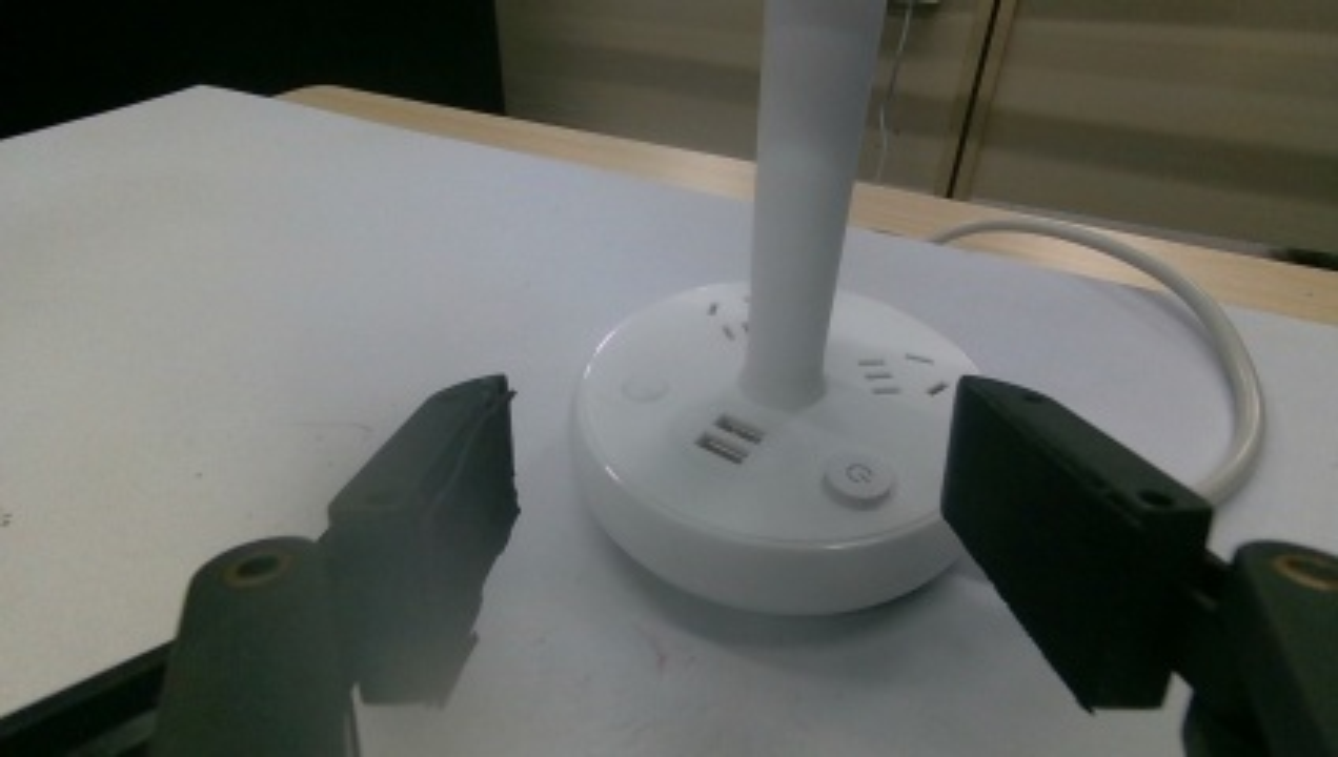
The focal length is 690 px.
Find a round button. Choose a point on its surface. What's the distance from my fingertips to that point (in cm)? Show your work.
Where the fingertips would meet: pixel (722, 417), depth ≈ 11.2 cm
Round button: pixel (856, 474), depth ≈ 15.9 cm
Ahead = object depth − fingertip depth = 15.9 − 11.2 = 4.7 cm
Right of the fingertips ≈ 3.5 cm
Down from the fingertips ≈ 1.6 cm
Straight-line distance = √(ahead² + right² + down²) = √(4.7² + 3.5² + 1.6²) = 6.1 cm
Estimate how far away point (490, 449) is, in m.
0.092
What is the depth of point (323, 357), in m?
0.255
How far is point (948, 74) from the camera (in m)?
1.239
